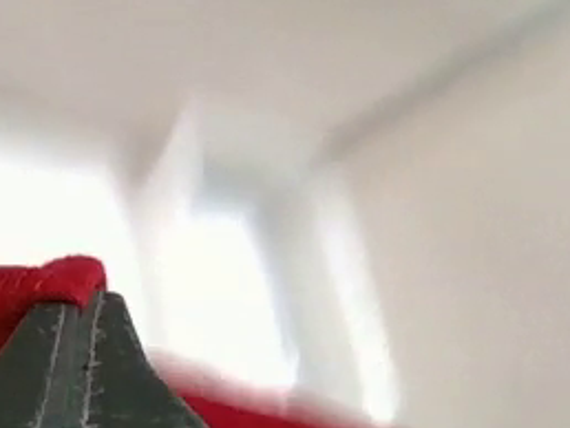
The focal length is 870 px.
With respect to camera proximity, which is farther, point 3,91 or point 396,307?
point 396,307

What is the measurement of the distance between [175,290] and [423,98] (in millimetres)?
356

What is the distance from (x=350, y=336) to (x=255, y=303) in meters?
0.114

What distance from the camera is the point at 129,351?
4.29 inches

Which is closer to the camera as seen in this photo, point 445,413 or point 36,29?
point 36,29

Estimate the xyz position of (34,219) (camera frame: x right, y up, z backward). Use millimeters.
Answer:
(-246, -5, -828)

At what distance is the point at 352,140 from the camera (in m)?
1.068

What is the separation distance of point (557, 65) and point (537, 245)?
0.184m

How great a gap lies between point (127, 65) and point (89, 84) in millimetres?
43

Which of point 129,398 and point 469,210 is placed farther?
point 469,210

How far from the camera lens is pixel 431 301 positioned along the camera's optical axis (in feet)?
3.236

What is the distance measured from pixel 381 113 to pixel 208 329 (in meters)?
0.320

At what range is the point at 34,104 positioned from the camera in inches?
32.71

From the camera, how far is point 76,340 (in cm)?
11.2

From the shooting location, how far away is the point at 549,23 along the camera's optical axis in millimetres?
942

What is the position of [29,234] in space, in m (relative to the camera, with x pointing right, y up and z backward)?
(-0.247, -0.020, -0.817)

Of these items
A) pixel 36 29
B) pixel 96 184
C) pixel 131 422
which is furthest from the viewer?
pixel 96 184

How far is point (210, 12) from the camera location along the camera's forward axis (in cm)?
78.5

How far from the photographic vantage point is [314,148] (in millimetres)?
1071

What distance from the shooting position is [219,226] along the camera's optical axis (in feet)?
3.400

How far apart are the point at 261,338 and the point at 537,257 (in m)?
0.306

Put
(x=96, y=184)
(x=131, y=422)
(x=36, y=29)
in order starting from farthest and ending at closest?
1. (x=96, y=184)
2. (x=36, y=29)
3. (x=131, y=422)

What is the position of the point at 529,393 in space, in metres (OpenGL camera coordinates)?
(0.232, -0.175, -0.902)
